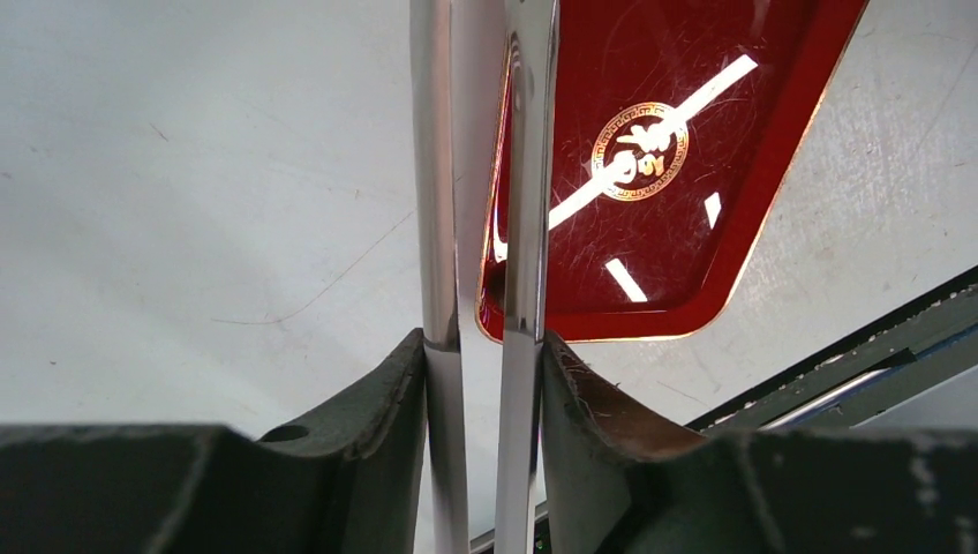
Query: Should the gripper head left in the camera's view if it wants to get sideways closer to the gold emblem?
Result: No.
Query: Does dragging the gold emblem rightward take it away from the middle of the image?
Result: Yes.
